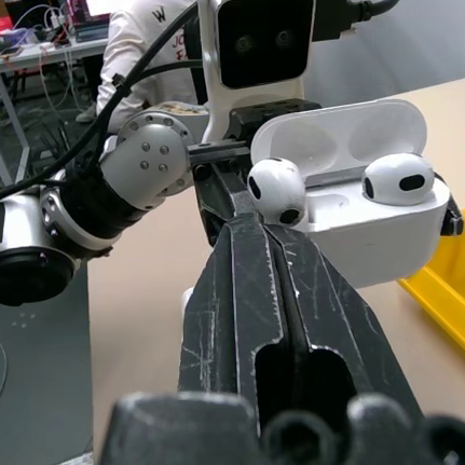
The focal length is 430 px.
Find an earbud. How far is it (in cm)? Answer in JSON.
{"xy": [398, 179], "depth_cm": 11.7}
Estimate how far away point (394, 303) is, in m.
0.361
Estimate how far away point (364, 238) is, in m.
0.121
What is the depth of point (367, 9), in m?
0.183
